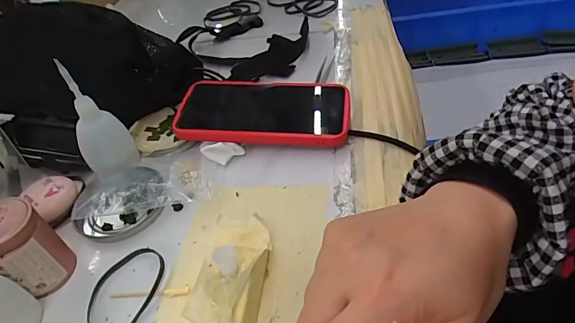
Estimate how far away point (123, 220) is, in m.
0.33
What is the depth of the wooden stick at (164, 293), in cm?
27.9
